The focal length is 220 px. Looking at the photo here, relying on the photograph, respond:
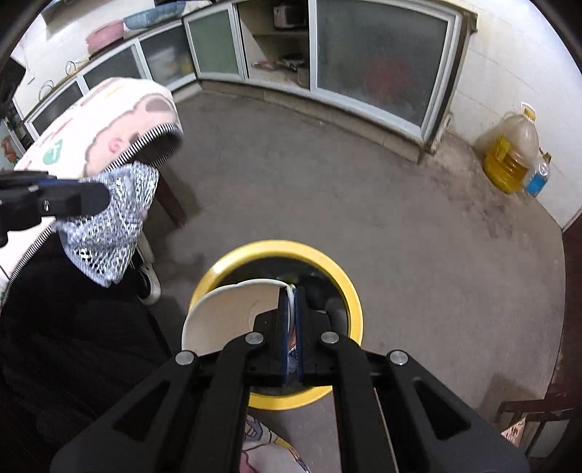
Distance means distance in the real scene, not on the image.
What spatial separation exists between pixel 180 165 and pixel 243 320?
40.40 inches

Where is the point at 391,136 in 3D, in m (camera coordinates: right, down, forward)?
(0.448, -0.446, 0.848)

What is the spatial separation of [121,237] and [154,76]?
1.86 metres

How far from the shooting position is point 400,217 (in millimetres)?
721

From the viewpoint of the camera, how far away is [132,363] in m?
0.19

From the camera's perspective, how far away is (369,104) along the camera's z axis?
0.82 meters

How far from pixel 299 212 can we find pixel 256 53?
3.783 ft

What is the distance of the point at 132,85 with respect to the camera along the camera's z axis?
0.26 m

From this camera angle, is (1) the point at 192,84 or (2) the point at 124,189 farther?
(1) the point at 192,84

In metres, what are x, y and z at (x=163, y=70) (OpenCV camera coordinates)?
(-0.986, -1.293, 1.161)

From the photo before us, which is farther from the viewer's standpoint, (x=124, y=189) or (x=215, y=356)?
(x=124, y=189)

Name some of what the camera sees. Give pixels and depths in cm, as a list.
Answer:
- yellow-rimmed trash bin [349, 291]: 33.4 cm

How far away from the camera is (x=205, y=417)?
4.3 cm

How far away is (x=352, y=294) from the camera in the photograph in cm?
33.1

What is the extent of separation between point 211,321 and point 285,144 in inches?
37.35

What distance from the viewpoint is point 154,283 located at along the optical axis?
0.60m

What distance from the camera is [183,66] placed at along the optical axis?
4.146 ft

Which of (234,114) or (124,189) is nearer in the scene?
(124,189)
